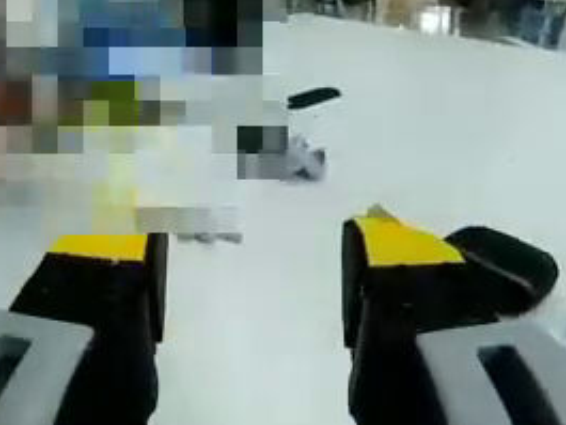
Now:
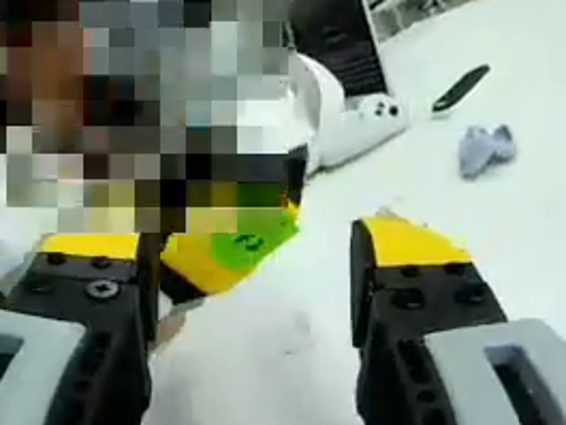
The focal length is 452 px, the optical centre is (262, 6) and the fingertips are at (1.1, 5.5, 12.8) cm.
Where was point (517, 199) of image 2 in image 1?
[301, 215]
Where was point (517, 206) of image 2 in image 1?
[303, 220]
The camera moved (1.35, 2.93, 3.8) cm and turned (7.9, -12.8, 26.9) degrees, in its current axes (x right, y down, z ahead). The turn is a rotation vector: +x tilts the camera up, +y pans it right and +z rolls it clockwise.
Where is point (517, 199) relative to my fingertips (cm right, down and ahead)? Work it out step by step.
In image 1: (301, 215)
Lens distortion: too large to triangulate
Depth ≈ 26.7 cm
Right of the camera ≈ 18.5 cm
Down from the camera ≈ 14.0 cm
From the fingertips = (right, down, depth) − fingertips = (18.5, 14.0, 26.7) − (1.1, 5.5, 12.8) = (17.4, 8.5, 13.9) cm
Between the fingers? no
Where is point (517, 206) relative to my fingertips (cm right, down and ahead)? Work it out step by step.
In image 1: (303, 220)
Lens distortion: too large to triangulate
Depth ≈ 25.9 cm
Right of the camera ≈ 18.1 cm
Down from the camera ≈ 14.1 cm
From the fingertips = (right, down, depth) − fingertips = (18.1, 14.1, 25.9) − (1.1, 5.5, 12.8) = (17.0, 8.6, 13.1) cm
Between the fingers? no
